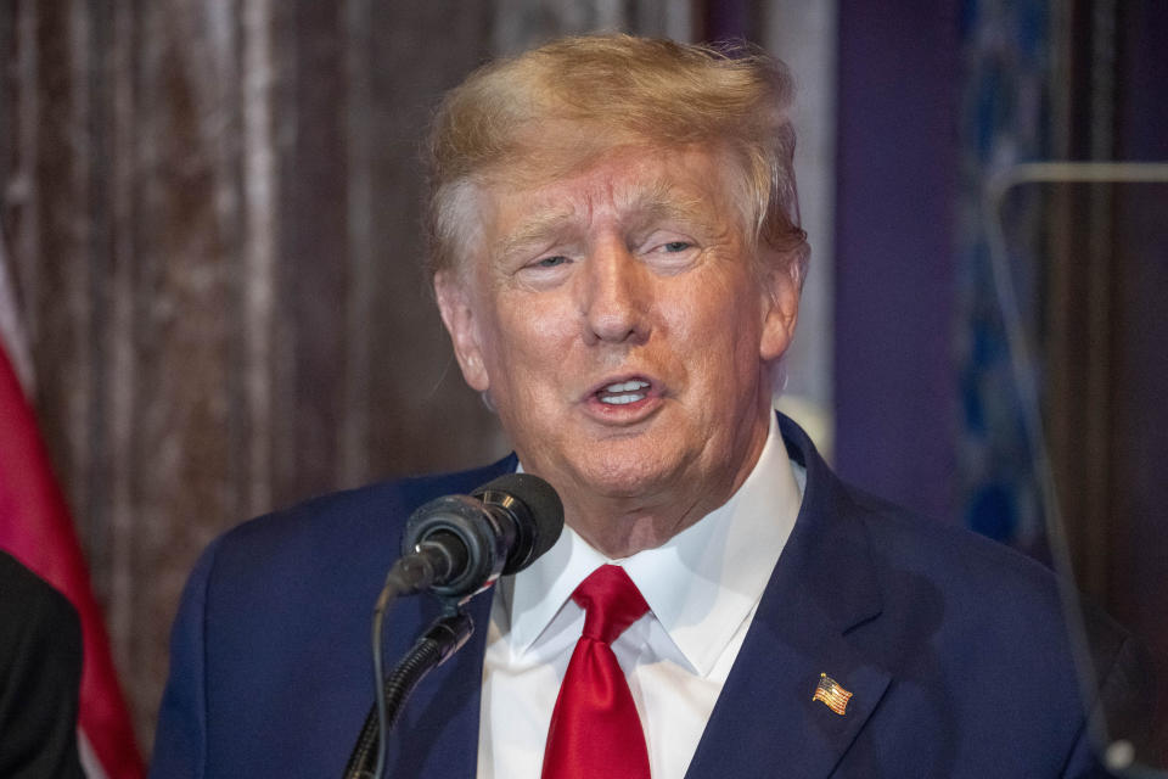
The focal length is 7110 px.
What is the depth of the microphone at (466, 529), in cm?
341.0
